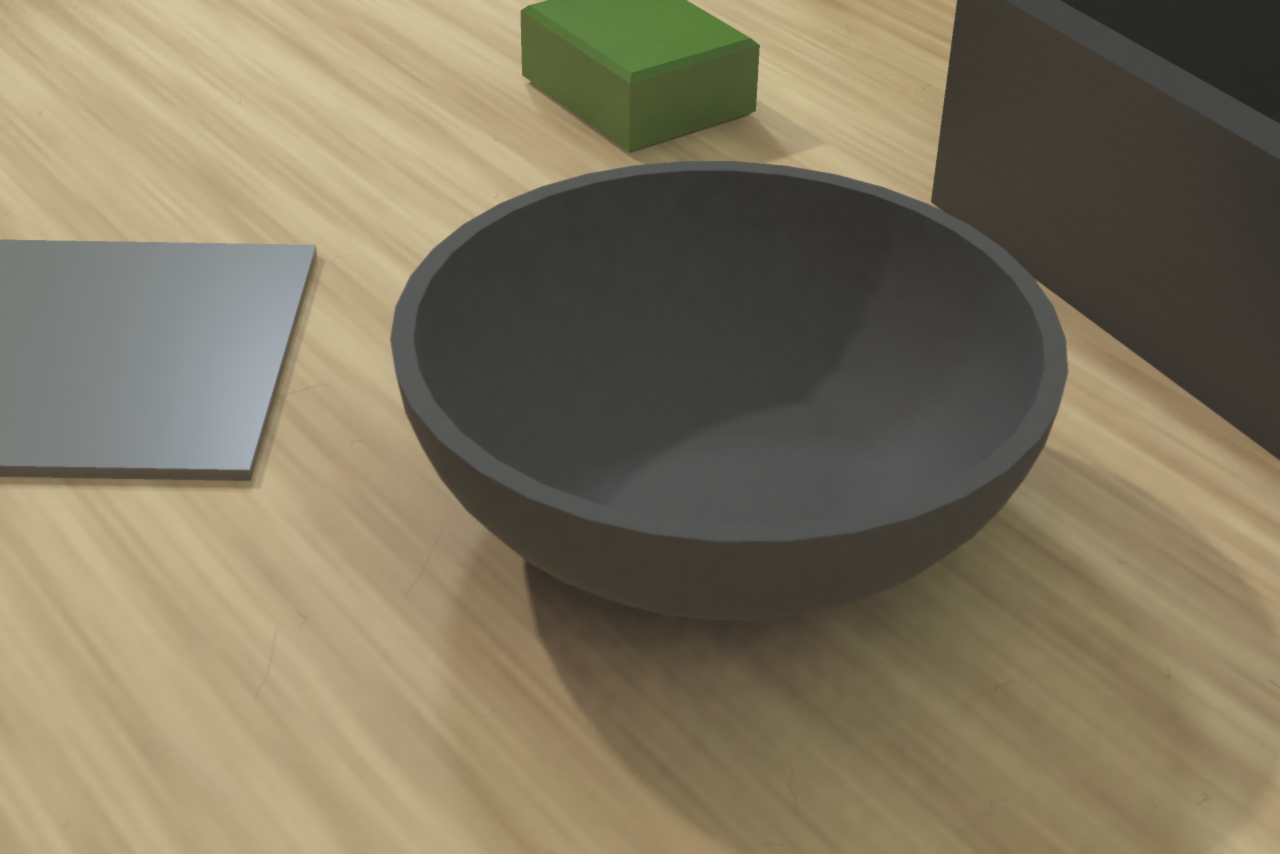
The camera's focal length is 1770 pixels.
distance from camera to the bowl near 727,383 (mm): 269
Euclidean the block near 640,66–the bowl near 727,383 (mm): 85
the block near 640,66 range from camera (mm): 328
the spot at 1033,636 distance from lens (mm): 232
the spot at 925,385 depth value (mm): 257
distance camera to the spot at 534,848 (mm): 203
